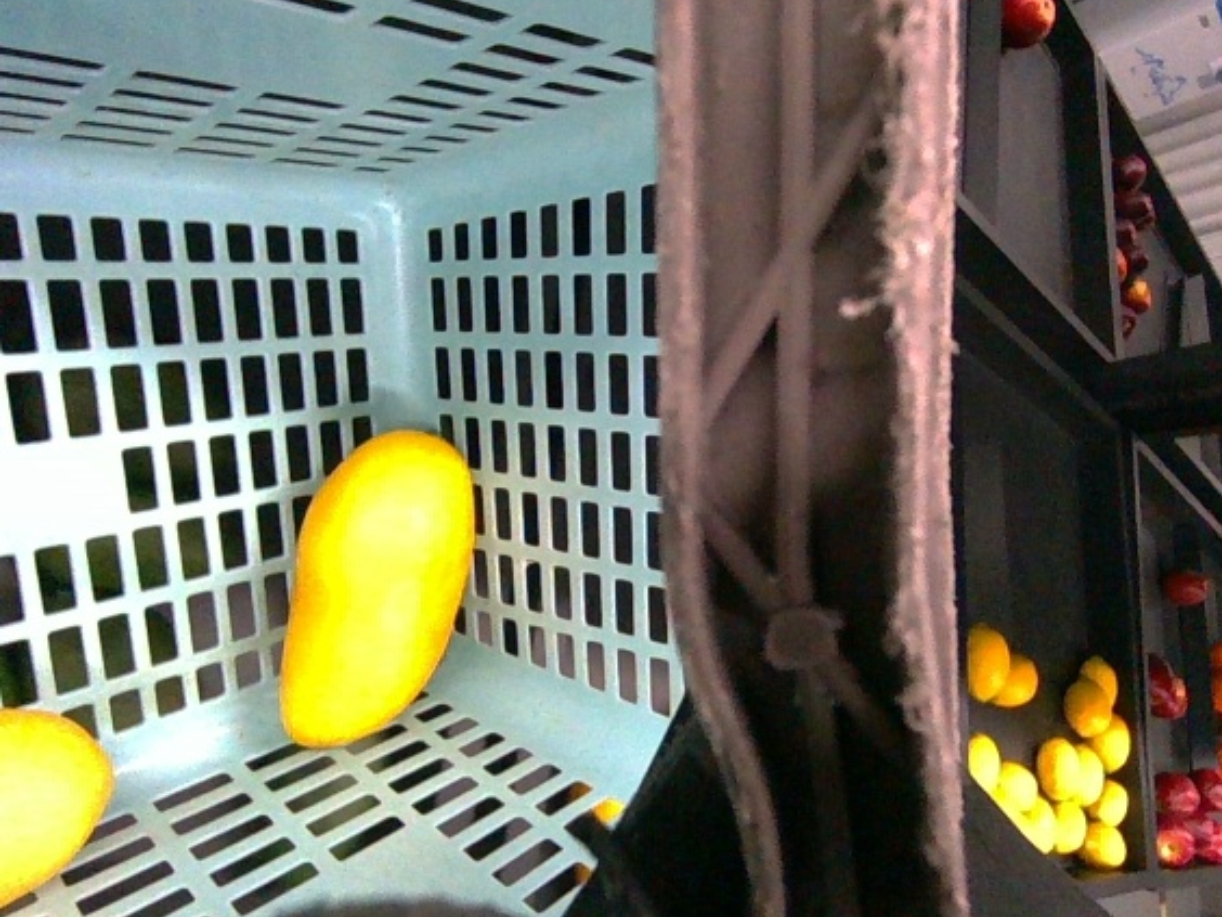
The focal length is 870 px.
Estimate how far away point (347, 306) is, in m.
0.334
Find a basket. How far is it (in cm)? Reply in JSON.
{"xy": [523, 347], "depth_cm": 31.4}
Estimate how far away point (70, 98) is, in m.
0.214
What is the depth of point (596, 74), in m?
0.232
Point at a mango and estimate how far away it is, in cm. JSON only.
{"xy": [373, 586], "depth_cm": 29.8}
